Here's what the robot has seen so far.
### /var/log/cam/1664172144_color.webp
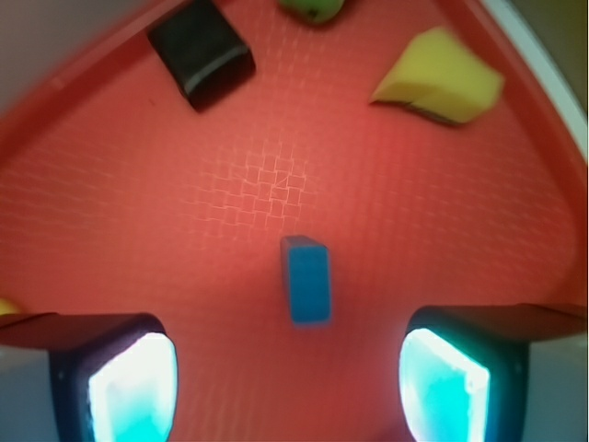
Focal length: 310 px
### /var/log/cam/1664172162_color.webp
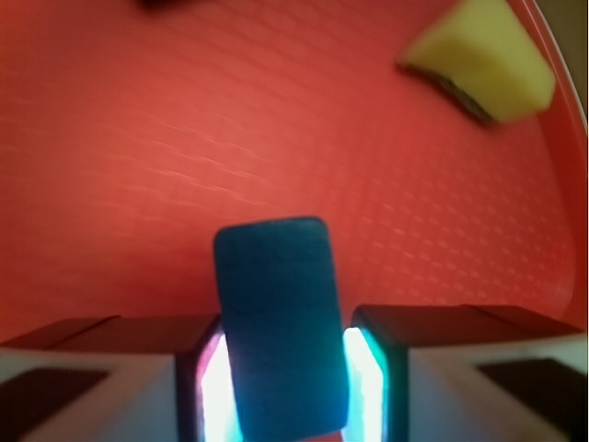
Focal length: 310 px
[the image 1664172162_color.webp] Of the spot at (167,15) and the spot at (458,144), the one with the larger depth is the spot at (458,144).
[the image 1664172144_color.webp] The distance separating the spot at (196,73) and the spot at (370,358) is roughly 19 cm.
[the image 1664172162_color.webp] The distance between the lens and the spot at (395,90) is 13 cm.
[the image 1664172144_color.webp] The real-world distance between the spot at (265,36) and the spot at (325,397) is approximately 22 cm.
